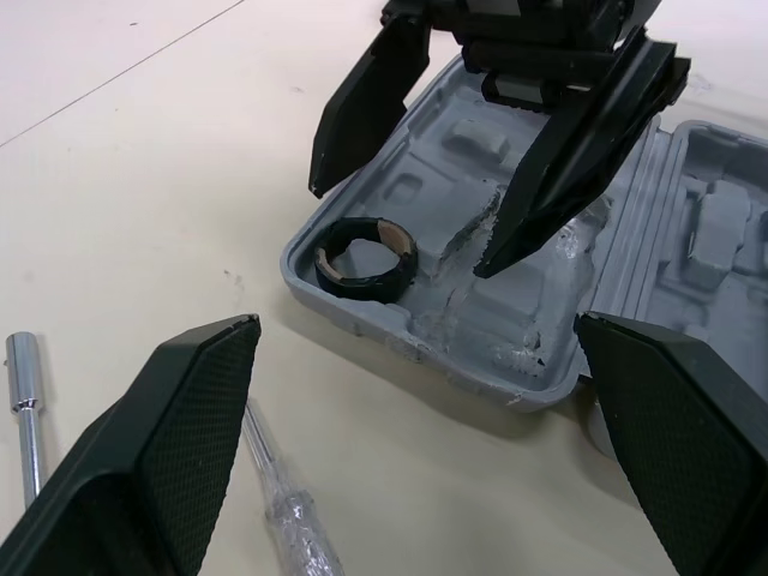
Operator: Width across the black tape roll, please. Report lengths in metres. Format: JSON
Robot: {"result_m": 0.043}
